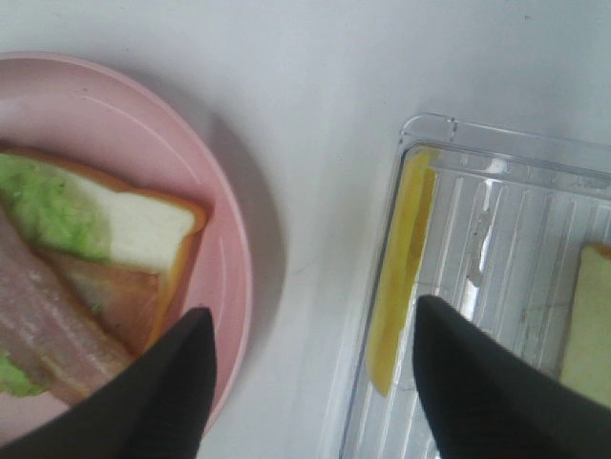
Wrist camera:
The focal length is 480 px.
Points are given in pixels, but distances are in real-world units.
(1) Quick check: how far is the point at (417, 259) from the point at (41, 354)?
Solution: 18.0 centimetres.
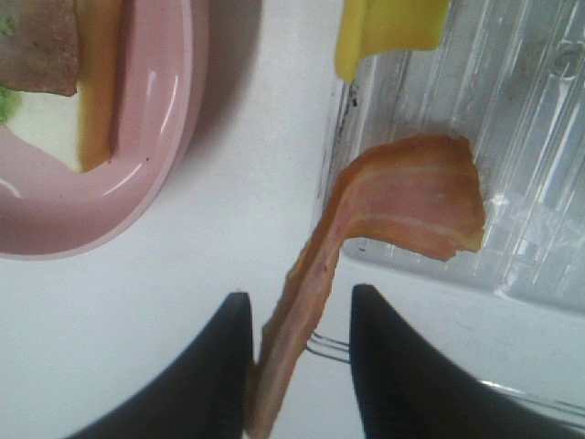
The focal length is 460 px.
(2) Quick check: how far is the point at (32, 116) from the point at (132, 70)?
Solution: 4.1 centimetres.
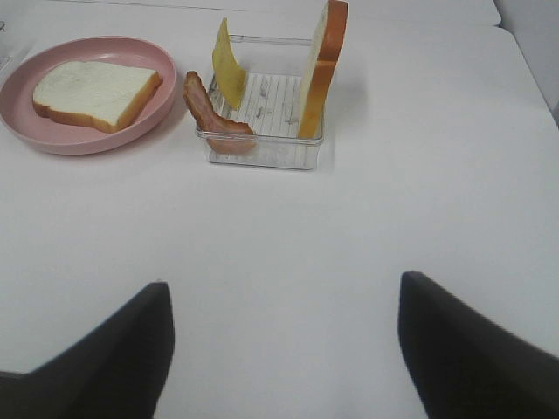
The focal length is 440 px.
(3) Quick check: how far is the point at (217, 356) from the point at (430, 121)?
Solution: 35.9 centimetres.
